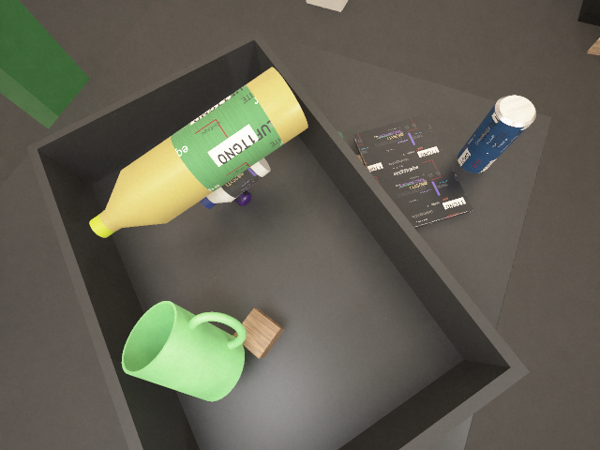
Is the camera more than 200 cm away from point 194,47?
No.
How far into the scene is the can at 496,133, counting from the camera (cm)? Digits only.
44.0
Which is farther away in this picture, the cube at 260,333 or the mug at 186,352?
cube
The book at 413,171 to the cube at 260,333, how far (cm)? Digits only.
35.9
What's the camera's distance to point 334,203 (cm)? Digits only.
53.4
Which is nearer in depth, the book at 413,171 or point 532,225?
book at 413,171
